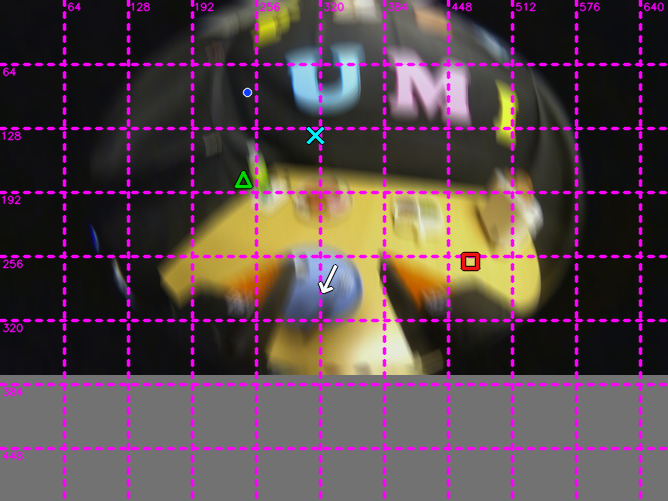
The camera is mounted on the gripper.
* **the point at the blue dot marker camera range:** 62.5 centimetres
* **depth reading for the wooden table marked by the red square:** 30.6 centimetres
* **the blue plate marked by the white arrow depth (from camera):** 28.3 centimetres
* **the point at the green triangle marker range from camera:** 93.6 centimetres
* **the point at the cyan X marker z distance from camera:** 70.8 centimetres
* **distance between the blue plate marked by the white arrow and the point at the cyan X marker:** 67.6 centimetres
